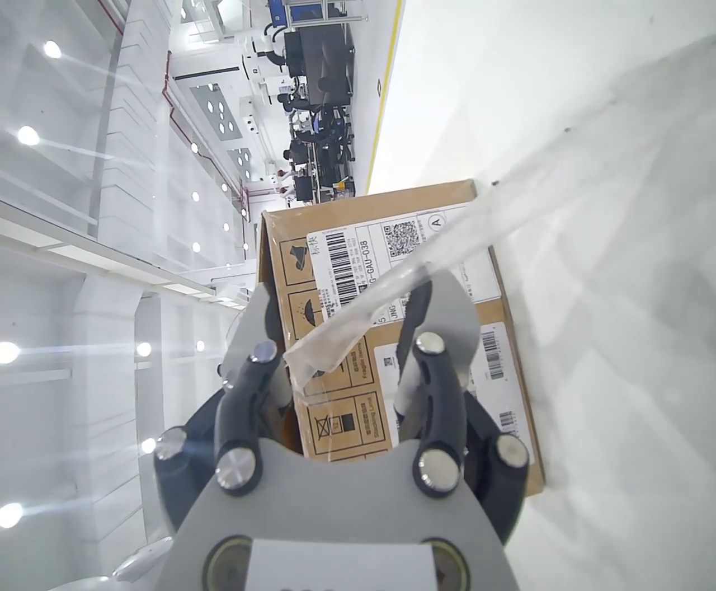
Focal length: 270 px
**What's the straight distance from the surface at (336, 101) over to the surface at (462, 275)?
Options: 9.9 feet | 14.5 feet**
14.5 feet

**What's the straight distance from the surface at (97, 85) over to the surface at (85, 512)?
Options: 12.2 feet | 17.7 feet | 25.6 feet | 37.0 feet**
17.7 feet

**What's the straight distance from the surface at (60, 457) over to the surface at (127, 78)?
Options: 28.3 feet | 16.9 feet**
16.9 feet

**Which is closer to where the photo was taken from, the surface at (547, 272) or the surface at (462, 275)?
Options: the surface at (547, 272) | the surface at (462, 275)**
the surface at (547, 272)

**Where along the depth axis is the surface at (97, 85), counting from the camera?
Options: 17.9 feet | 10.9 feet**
10.9 feet

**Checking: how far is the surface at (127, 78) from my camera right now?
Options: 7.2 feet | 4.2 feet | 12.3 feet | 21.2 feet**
12.3 feet

